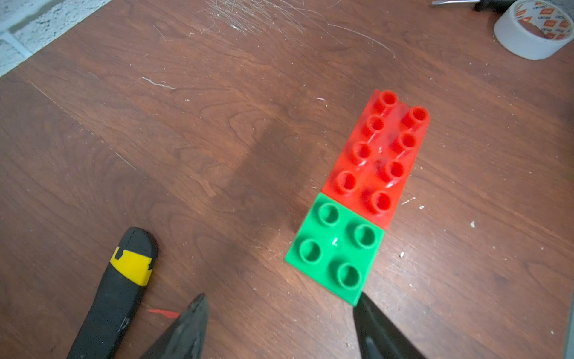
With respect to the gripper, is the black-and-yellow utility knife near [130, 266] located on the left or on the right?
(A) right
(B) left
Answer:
B
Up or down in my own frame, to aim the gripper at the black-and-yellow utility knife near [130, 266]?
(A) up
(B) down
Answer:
B
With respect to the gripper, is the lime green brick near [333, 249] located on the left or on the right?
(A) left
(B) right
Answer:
B
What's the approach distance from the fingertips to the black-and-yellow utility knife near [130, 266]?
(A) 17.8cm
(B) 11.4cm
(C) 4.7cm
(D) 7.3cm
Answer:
D
